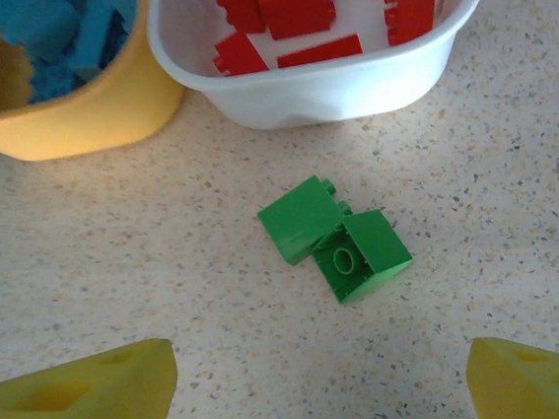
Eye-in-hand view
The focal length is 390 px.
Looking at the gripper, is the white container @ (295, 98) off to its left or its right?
Left
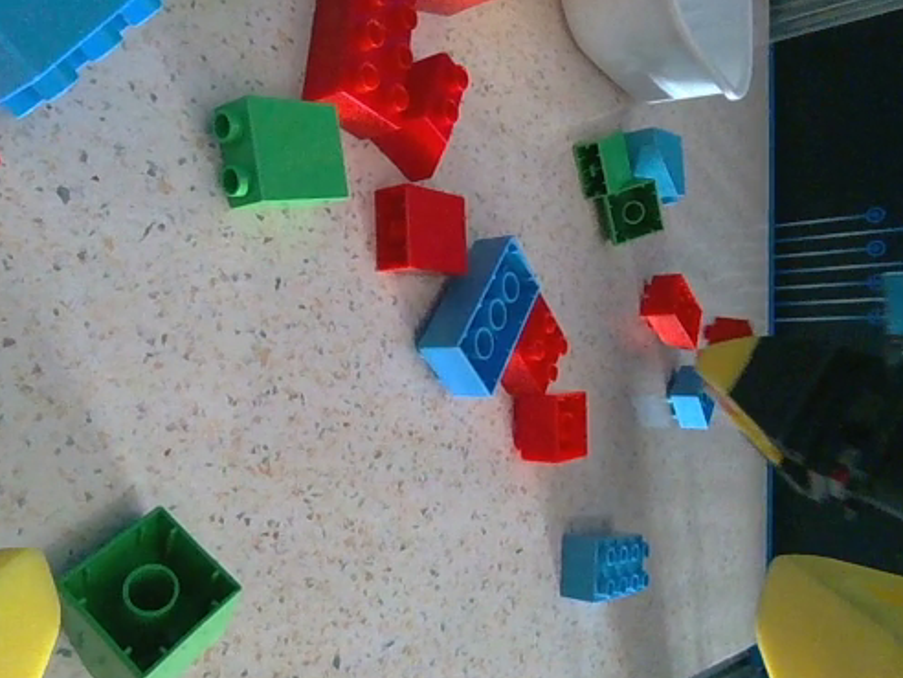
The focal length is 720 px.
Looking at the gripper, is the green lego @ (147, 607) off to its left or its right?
Left
